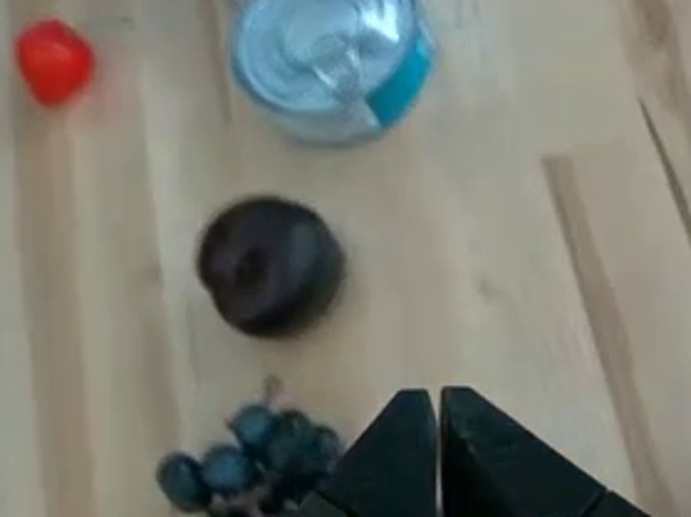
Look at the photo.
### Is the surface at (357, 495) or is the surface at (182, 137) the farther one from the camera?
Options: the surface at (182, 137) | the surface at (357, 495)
the surface at (182, 137)

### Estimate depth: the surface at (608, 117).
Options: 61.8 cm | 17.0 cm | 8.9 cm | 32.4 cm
32.4 cm

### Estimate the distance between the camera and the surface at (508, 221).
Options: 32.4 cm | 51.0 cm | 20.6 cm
32.4 cm

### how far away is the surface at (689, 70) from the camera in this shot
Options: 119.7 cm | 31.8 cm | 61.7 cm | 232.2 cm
31.8 cm

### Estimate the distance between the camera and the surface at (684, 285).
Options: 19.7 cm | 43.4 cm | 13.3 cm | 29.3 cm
29.3 cm

